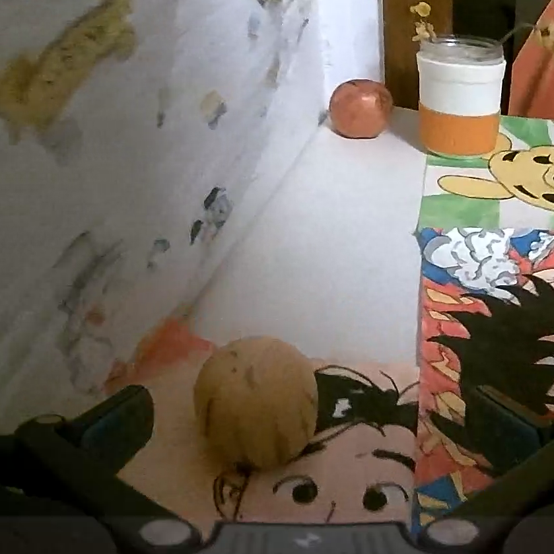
A list sorted from nearest to farthest from the camera puts the red apple before the tan round fruit @ x=255, y=401. Is that order correct or wrong?
wrong

After mirroring the image left-to-right, which would appear higher, the tan round fruit @ x=255, y=401 or the red apple?
the red apple

If this photo were rotated 90 degrees clockwise, would the tan round fruit @ x=255, y=401 end up below or above the red apple?
above

Which of the tan round fruit @ x=255, y=401 or the red apple survives longer if the picture is cropped downward from its top?
the tan round fruit

Does the tan round fruit @ x=255, y=401 fail to be nearer the lens than the red apple?
no

To move the patterned cloth @ x=39, y=77 farther from the frame's centre, would a right or left pan of the camera help?
right

